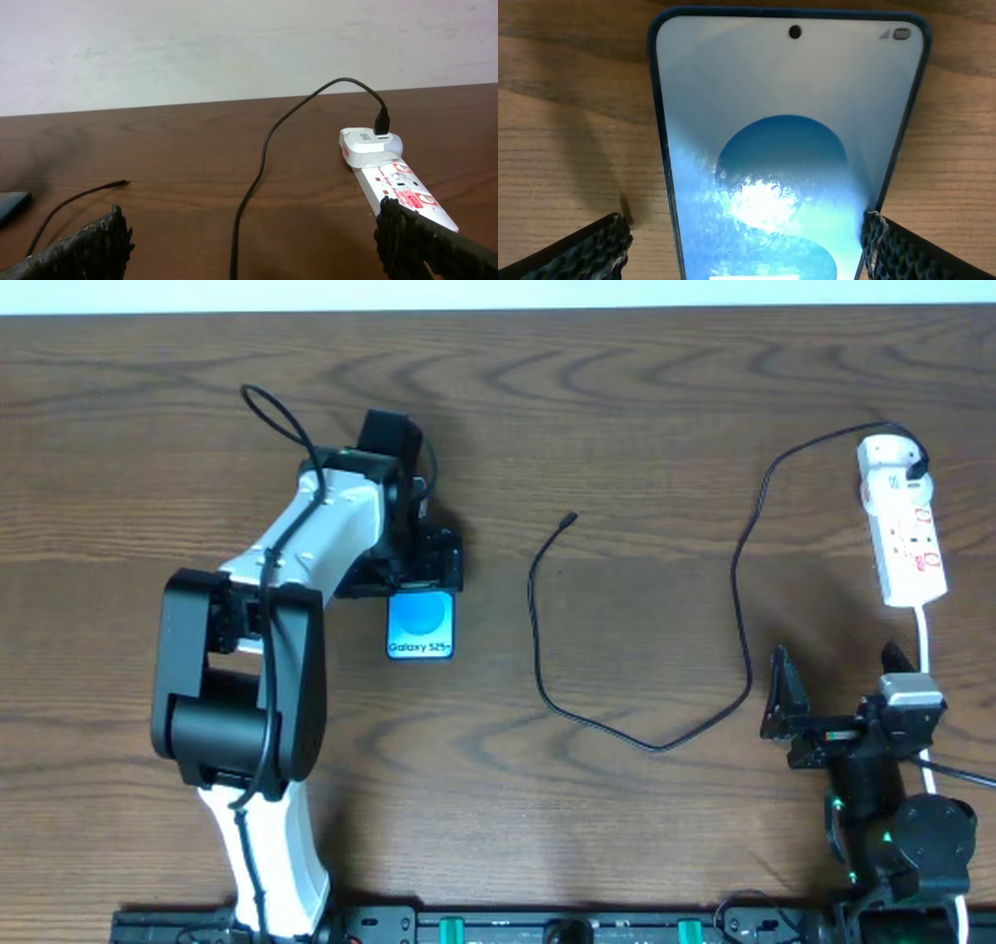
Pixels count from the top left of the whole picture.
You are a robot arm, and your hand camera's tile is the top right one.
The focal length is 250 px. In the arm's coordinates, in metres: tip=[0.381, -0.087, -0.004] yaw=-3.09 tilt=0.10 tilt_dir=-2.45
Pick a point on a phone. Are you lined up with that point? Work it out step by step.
Phone: pixel (786, 140)
Where the gripper would land: (746, 225)
Gap right in the image ≈ 0.013 m
Gap up in the image ≈ 0.035 m
Image right, in the arm's axes = (cos(yaw), sin(yaw)) = (cos(-3.09), sin(-3.09)) = (-0.999, -0.052)
Image up, in the arm's axes = (-sin(yaw), cos(yaw)) = (0.052, -0.999)
Move = gap right × image right + gap up × image up = 0.013 × (-0.999, -0.052) + 0.035 × (0.052, -0.999) = (-0.011, -0.036) m
Goal = tip + move = (0.381, -0.087) + (-0.011, -0.036) = (0.370, -0.123) m
Length of the move = √((-0.011)² + (-0.036)²) = 0.038 m
Lined up (within 0.02 m)? 0.038 ≥ 0.02, so no
